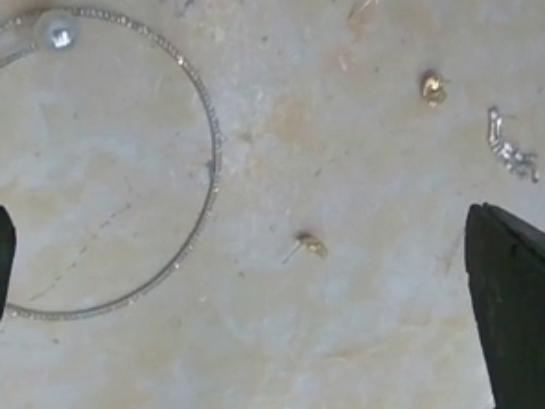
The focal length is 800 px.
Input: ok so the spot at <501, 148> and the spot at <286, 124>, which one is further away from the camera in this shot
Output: I'd go with the spot at <501, 148>.
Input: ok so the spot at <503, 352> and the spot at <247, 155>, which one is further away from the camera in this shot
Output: I'd go with the spot at <247, 155>.
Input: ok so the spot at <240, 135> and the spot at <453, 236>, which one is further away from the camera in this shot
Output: I'd go with the spot at <453, 236>.
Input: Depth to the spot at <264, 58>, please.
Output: Somewhere near 0.300 m.
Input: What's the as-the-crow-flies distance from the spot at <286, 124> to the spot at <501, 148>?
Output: Roughly 0.113 m.
